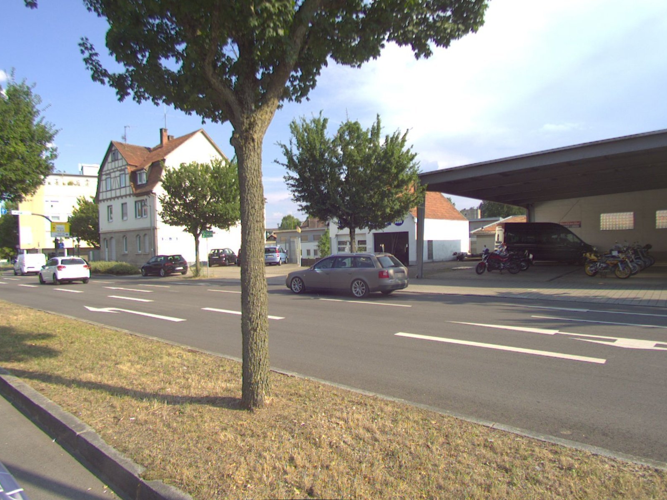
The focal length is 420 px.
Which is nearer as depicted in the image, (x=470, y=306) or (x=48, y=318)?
(x=48, y=318)

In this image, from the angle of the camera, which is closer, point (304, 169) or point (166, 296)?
point (166, 296)

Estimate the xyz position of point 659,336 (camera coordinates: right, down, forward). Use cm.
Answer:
(523, 136, 700)

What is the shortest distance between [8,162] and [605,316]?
13849 mm

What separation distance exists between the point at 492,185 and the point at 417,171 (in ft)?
19.4

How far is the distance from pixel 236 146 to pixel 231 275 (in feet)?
83.0

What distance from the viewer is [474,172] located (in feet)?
60.1

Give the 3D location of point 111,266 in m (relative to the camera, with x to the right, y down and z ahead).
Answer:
(-18.21, 1.31, 33.05)

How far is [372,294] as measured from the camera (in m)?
12.8

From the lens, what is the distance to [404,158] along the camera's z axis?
53.9 ft

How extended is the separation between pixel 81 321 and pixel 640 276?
20255 mm

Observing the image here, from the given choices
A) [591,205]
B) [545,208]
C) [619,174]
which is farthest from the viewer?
[545,208]

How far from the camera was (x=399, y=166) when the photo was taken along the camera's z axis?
17125 mm

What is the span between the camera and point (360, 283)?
1324 cm

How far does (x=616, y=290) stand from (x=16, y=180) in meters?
17.5

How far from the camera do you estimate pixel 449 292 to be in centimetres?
1472

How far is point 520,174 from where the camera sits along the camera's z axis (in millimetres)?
20905

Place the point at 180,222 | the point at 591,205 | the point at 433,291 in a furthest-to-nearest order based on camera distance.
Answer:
the point at 591,205, the point at 180,222, the point at 433,291

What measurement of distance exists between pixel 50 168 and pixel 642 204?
35.7 metres

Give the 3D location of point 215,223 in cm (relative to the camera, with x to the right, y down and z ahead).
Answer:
(-777, -171, 2700)

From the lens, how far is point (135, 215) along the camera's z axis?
3625 cm

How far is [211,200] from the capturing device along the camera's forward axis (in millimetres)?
24886

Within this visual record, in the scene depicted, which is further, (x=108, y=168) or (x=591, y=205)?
(x=108, y=168)
